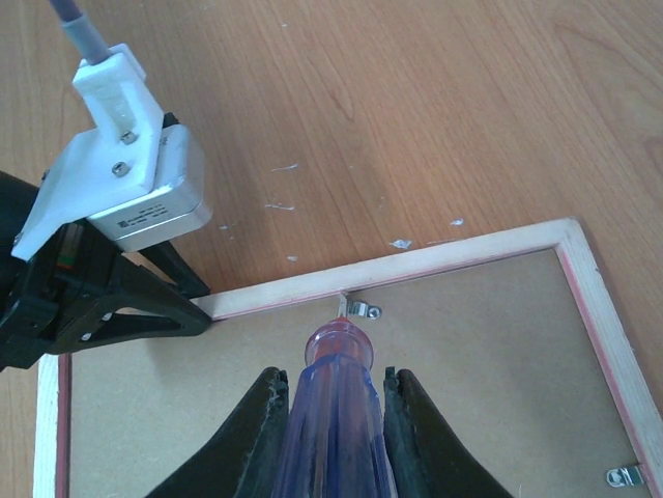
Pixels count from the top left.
Between the spot at column 546, row 115 and the spot at column 49, row 43, the one more in the foreground is the spot at column 546, row 115.
The spot at column 49, row 43 and the spot at column 152, row 84 sit about 0.118 metres from each other.
The photo places the spot at column 586, row 186 at a depth of 0.252 metres.
From the spot at column 586, row 186 to the spot at column 546, row 115 it is 0.056 metres.
The spot at column 567, row 210 has a depth from the camera of 0.249 metres.
Depth-wise, of the spot at column 426, row 228 and the spot at column 152, row 84, the nearer is the spot at column 426, row 228.
